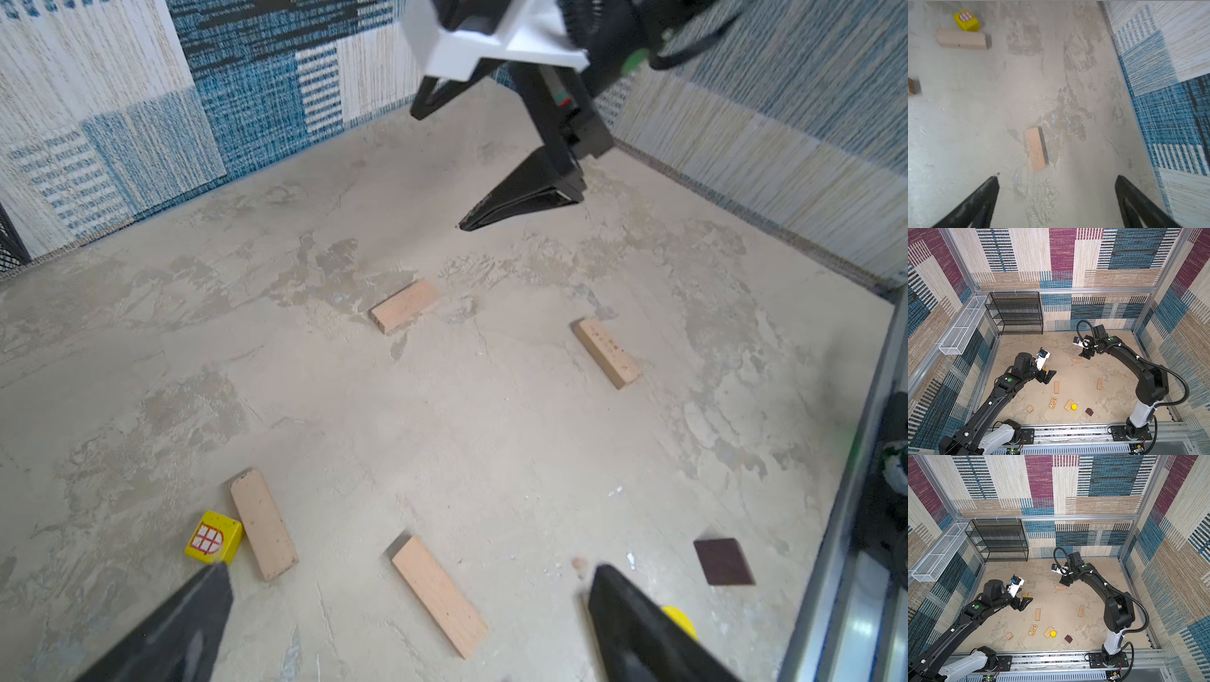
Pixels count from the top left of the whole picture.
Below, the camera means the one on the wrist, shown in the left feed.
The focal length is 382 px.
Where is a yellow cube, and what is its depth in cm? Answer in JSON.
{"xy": [213, 537], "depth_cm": 28.0}
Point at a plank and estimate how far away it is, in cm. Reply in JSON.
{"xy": [263, 523], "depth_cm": 29.1}
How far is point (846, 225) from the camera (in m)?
0.526
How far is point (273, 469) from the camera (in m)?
0.327
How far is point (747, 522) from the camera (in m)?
0.331
